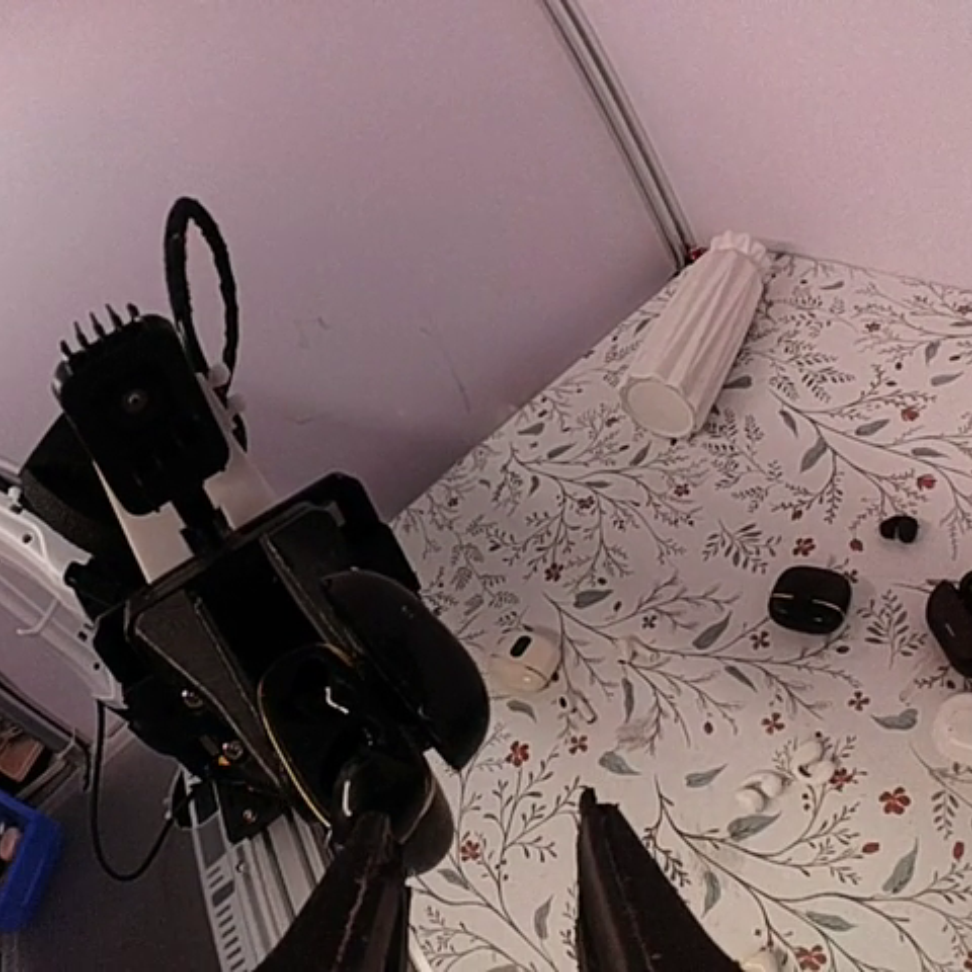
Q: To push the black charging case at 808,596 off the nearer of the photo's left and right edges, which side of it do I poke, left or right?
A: left
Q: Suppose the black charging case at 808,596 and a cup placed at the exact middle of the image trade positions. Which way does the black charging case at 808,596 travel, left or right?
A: left
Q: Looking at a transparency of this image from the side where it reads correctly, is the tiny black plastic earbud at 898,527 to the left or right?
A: right
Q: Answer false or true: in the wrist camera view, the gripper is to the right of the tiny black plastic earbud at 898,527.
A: false
